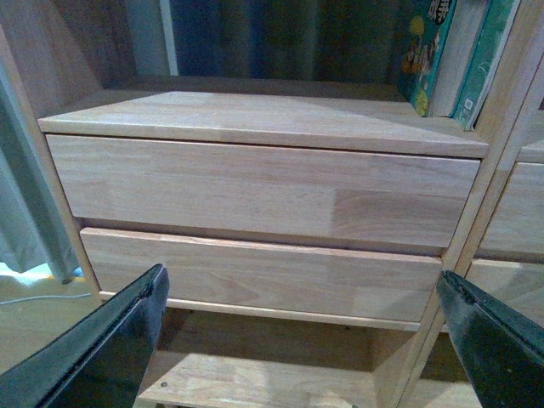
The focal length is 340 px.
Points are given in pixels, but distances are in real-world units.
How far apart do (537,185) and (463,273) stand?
5.96 inches

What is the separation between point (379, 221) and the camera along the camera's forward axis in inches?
17.74

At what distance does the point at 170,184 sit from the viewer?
1.503 feet

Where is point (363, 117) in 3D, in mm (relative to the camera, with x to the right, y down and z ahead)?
(125, -123, 461)

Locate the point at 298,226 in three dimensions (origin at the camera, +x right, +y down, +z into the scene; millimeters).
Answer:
(37, 25, 469)

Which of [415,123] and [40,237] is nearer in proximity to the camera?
[415,123]

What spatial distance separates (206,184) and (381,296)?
31.3 cm

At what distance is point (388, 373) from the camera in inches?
27.59

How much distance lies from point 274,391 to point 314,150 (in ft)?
1.990

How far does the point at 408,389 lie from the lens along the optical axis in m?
0.660

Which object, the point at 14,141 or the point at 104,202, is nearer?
the point at 104,202

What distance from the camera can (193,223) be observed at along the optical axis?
1.602 feet

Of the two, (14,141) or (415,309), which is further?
(14,141)

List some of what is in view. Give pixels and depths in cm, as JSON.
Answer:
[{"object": "drawer fronts", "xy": [256, 192], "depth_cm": 44.7}]

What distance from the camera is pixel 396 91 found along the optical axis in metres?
0.601

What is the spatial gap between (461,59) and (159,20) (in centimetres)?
60.2

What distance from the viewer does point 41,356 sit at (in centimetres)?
6.4

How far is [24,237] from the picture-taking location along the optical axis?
1139mm
